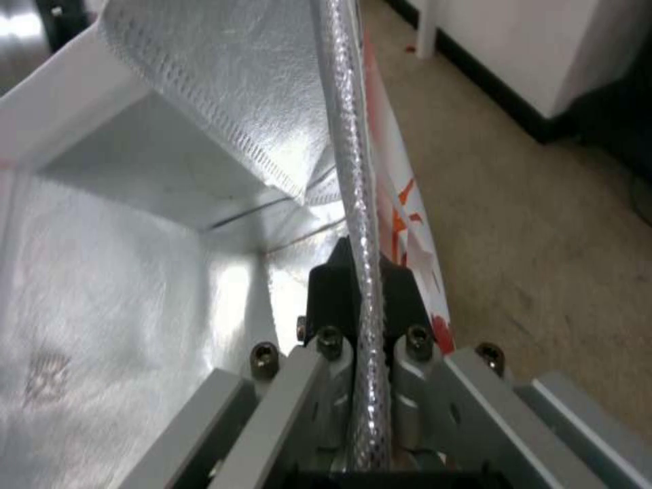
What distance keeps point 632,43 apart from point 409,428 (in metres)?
1.080

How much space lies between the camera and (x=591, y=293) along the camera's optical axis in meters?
0.630

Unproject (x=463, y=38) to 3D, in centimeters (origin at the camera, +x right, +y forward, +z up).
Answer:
(43.0, 100.5, 47.9)

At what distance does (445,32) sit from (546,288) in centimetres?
72.2

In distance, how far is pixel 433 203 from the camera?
0.759 metres

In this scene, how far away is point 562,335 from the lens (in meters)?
0.587

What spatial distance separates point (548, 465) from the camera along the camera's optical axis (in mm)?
58

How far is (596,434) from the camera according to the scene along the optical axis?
0.065 metres

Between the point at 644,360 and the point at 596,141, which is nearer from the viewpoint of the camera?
the point at 644,360

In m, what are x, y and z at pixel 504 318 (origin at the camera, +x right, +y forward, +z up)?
(0.336, 0.607, -0.100)

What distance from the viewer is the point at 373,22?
121.5 centimetres

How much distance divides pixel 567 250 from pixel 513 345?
238mm

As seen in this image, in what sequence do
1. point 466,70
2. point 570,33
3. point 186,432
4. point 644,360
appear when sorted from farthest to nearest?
point 466,70, point 570,33, point 644,360, point 186,432

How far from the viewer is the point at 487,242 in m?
0.698

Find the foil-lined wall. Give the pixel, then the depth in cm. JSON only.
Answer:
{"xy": [353, 169], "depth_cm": 11.0}

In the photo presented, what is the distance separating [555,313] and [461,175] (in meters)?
0.311

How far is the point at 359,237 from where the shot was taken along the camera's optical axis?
4.17 inches

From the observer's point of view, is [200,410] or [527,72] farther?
[527,72]
